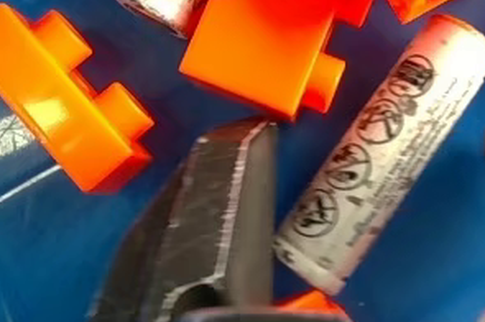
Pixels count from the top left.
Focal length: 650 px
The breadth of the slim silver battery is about 1.3 cm.
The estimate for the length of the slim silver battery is 4.8 cm.
